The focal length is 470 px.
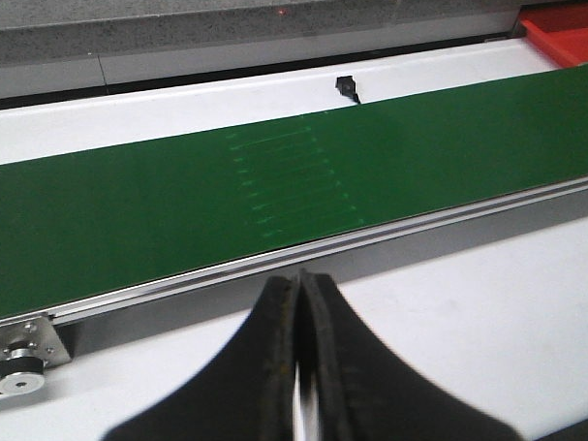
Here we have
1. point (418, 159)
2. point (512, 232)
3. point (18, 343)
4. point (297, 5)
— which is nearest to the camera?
point (18, 343)

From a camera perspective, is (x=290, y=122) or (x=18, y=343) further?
(x=290, y=122)

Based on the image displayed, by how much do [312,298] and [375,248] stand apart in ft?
1.14

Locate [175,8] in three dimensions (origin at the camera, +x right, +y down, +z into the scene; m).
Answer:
(-0.132, -0.238, 0.525)

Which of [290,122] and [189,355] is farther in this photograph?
[290,122]

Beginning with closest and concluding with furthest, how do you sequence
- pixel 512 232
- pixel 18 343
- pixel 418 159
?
pixel 18 343 < pixel 418 159 < pixel 512 232

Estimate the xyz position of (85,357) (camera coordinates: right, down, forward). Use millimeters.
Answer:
(-157, 103, 368)

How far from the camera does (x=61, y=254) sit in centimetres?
34.2

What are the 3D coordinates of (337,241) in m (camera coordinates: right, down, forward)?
(0.034, 0.016, 0.367)

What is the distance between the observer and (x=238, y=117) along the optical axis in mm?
560

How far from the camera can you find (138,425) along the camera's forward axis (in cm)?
6.2

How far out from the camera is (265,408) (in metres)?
0.07

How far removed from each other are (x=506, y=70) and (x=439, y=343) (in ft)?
1.47

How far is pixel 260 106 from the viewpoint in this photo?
1.894 feet

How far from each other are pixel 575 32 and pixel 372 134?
1.655ft

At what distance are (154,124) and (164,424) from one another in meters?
0.52

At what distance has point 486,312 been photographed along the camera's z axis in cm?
40.6

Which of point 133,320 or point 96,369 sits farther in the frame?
point 133,320

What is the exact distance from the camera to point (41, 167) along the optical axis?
0.40 m

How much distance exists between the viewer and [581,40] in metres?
0.71

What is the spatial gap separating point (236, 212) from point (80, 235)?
4.53 inches

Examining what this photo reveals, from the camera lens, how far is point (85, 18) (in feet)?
1.64

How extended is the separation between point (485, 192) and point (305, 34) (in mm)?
324
